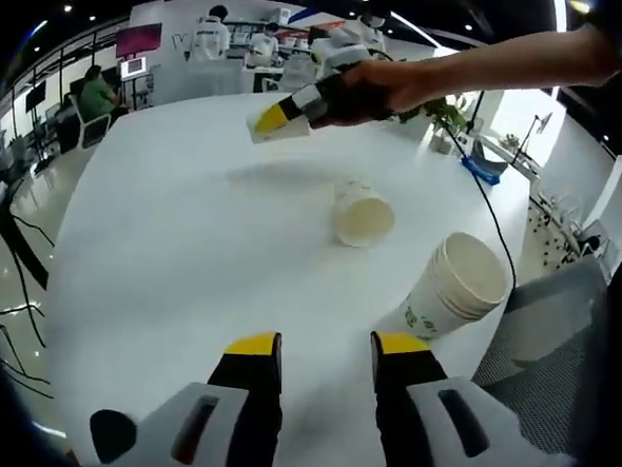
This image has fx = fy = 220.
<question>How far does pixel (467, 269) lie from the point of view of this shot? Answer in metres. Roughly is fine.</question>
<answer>Depth: 0.17 metres.</answer>
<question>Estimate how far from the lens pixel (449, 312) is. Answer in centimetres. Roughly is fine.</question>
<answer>Its depth is about 14 centimetres.</answer>
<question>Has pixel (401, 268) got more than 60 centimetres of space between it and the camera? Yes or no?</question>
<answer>no</answer>
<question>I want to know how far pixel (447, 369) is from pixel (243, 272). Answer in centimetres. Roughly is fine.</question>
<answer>My estimate is 25 centimetres.</answer>
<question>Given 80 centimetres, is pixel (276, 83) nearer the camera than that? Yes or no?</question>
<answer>no</answer>
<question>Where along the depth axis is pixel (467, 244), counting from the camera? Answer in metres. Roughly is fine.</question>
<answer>That's 0.17 metres.</answer>
